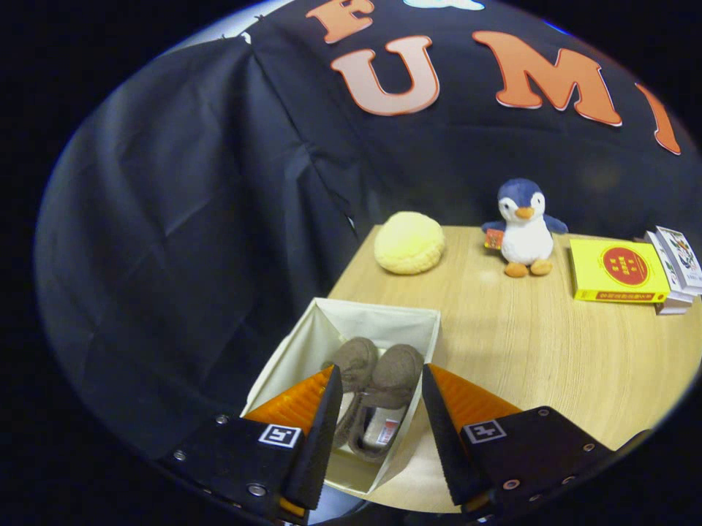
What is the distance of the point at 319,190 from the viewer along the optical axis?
2.893ft

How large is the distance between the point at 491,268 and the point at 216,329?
785 mm

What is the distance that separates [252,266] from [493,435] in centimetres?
80.7

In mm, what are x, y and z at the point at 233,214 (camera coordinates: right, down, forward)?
(-375, -177, 684)

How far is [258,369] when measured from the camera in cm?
74.2

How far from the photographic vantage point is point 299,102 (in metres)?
0.657

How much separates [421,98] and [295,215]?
0.613 m

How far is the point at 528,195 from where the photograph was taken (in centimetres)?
34.6

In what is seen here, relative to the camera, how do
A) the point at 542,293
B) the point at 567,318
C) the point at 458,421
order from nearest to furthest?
the point at 458,421 → the point at 567,318 → the point at 542,293

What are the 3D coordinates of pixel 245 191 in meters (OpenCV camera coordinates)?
(-0.357, -0.274, 0.714)

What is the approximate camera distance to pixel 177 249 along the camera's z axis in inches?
21.15

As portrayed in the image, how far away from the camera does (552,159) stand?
0.385 meters

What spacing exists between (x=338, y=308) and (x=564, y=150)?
0.666 metres

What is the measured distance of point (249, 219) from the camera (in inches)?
29.24

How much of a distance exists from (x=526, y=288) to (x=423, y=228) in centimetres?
27.7

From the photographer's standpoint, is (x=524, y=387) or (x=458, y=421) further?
(x=524, y=387)

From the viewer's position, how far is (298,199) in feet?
2.749

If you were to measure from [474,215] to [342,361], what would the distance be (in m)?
0.640

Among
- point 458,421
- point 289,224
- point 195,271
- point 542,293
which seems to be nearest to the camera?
point 458,421

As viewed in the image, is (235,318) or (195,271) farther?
(235,318)

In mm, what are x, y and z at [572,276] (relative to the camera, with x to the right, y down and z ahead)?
(488, 28, 363)

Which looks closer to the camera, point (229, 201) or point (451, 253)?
point (451, 253)

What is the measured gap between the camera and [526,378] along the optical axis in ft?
0.899
